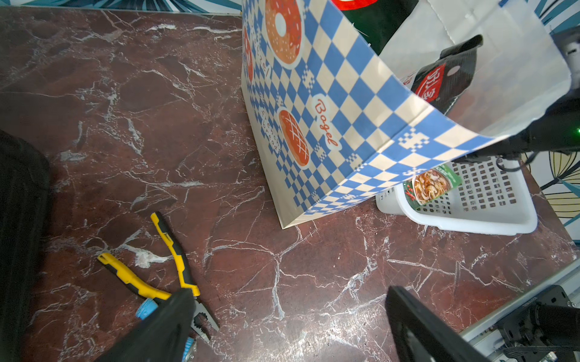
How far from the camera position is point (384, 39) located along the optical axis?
0.290 meters

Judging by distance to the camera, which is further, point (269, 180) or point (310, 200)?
point (269, 180)

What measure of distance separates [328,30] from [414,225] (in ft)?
1.316

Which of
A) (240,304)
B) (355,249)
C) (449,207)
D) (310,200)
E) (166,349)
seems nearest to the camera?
(166,349)

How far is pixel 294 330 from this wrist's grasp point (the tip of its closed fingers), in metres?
0.249

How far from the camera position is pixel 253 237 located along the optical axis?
321 mm

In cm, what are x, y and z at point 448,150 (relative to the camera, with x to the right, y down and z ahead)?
(8.0, -1.4, 10.2)

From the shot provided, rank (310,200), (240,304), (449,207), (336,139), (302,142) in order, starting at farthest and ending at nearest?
(449,207) > (240,304) > (310,200) > (302,142) > (336,139)

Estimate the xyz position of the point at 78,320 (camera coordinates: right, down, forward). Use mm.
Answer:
(-252, 157, 242)

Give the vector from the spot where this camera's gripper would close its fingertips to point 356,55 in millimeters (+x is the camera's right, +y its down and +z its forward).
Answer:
(32, -106, 1)

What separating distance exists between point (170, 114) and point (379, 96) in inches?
14.38

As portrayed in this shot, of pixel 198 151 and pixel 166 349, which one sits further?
pixel 198 151

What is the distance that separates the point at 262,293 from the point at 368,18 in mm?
389

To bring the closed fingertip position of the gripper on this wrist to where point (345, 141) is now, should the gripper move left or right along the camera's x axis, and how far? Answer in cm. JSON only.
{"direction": "right", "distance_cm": 3.5}

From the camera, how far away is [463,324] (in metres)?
0.355

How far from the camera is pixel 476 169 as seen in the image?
0.410 m

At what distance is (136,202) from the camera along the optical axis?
29.7 centimetres

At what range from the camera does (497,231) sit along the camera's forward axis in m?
0.305

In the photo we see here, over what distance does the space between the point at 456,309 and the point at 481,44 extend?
402 millimetres

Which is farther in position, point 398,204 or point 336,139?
point 398,204

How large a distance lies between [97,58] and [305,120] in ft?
1.413

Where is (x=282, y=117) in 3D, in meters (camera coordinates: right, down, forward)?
(-0.007, -0.055, 0.192)

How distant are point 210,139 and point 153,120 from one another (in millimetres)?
97

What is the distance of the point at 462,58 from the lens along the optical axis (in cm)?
15.8

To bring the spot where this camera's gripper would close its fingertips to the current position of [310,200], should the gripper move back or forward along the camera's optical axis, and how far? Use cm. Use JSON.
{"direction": "forward", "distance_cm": 11.3}

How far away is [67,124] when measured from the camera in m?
0.309

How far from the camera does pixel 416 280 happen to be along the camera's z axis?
14.20 inches
